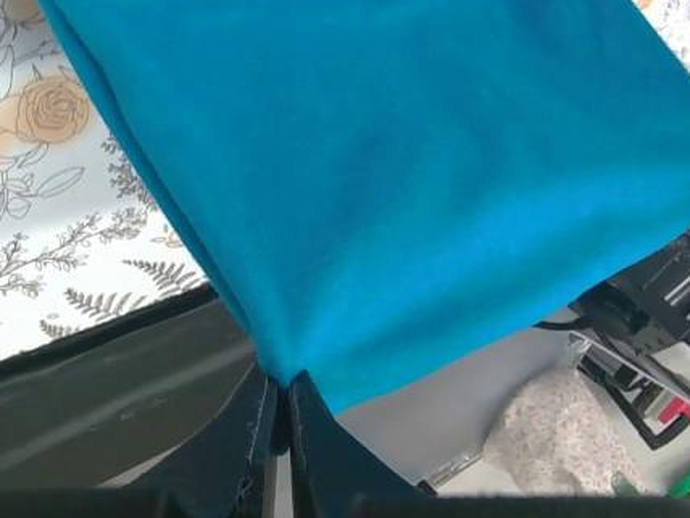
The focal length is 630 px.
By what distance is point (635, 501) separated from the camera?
0.109 ft

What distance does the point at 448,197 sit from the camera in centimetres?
19.0

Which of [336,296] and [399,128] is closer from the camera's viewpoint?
[336,296]

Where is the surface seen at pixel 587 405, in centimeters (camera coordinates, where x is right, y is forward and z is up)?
(31.3, 84.0, -19.1)

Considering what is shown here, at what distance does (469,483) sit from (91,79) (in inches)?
38.67

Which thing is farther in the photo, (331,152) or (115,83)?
(331,152)

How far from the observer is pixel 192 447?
88 mm

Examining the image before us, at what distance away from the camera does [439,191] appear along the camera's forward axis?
0.192m

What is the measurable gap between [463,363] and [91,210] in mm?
484

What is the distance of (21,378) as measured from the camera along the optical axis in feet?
0.942

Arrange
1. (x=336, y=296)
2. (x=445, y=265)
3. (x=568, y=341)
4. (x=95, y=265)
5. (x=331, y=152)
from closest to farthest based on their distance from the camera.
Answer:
(x=336, y=296)
(x=445, y=265)
(x=331, y=152)
(x=95, y=265)
(x=568, y=341)

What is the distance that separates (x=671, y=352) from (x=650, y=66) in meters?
0.261

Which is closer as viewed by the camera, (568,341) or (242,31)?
(242,31)

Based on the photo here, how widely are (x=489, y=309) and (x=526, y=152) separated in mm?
60

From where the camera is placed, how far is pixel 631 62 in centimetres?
24.6

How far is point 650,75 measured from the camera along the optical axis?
0.243m

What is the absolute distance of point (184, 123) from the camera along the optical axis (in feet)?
0.592

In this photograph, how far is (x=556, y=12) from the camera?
0.260 metres

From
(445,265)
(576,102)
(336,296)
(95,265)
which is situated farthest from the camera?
(95,265)

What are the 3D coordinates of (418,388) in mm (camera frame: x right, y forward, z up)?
(71, 623, -127)

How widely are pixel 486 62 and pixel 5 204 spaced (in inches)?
7.40

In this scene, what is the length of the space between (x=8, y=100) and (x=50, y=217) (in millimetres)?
53

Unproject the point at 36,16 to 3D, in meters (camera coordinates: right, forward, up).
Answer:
(-0.101, 0.201, 0.079)
